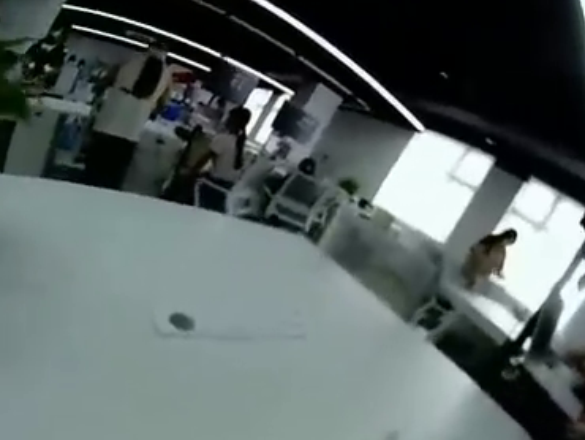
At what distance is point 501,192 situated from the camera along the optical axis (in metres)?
4.327

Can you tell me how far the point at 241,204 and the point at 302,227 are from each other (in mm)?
775

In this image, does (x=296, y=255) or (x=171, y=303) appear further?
(x=296, y=255)

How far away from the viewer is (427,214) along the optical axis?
199.01 inches

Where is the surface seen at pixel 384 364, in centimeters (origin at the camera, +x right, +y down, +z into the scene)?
(18.0, 28.1, 59.5)

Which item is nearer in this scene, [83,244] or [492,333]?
[83,244]

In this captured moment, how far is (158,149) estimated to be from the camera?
111.89 inches

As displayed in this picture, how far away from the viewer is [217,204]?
2.590 meters

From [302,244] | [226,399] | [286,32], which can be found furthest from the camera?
[286,32]

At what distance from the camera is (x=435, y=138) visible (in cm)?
532.7

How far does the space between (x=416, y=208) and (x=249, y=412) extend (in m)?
5.316

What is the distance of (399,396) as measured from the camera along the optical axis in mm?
503

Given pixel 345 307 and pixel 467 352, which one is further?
pixel 467 352

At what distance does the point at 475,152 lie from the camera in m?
4.782

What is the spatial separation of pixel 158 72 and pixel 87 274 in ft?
7.103

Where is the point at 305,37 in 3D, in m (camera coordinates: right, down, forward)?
(0.078, -2.849, 4.606)

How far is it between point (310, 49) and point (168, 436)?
5.590m

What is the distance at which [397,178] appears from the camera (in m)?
5.603

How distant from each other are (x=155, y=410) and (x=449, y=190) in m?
5.357

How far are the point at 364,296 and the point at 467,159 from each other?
15.835 ft

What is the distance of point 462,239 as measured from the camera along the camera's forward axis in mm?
4558

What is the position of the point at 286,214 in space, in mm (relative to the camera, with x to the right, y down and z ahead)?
(-54, -54, 3262)

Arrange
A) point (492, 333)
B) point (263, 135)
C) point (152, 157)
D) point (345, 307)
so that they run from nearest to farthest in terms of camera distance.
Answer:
1. point (345, 307)
2. point (492, 333)
3. point (152, 157)
4. point (263, 135)
